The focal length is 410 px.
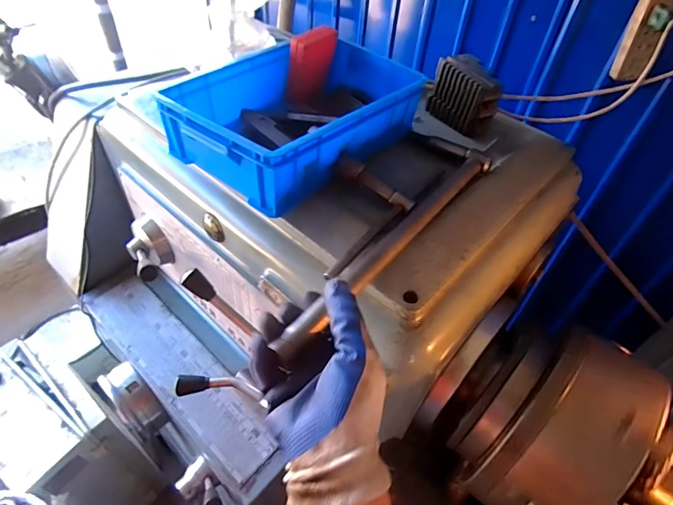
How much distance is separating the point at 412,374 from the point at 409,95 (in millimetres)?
354

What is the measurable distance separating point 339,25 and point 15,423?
143.5 centimetres

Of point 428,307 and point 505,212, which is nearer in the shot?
point 428,307

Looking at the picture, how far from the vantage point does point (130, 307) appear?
820 millimetres

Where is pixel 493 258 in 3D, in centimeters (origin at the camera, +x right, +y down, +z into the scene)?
(19.0, 0.7, 49.1)

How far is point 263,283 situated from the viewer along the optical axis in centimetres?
49.8

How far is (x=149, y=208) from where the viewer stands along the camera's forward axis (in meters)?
0.678

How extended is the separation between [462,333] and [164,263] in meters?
0.514

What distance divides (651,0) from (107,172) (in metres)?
1.011

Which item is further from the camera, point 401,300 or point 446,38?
point 446,38

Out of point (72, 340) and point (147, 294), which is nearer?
point (147, 294)

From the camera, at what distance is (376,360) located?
0.942 feet

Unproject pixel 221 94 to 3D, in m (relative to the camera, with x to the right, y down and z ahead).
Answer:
(-0.147, -0.203, 0.522)

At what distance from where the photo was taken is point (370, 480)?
254mm

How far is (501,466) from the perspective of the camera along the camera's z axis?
41.4 cm

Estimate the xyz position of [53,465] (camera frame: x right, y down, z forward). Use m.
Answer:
(-0.655, 0.492, 0.941)

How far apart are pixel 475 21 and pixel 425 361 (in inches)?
39.66

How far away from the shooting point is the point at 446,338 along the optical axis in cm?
43.1

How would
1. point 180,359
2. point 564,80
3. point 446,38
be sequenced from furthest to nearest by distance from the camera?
1. point 446,38
2. point 564,80
3. point 180,359

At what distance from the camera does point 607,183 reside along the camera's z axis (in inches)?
38.42

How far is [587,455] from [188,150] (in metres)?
0.534

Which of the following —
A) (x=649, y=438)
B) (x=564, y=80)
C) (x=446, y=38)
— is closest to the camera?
(x=649, y=438)

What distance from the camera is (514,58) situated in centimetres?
106.2
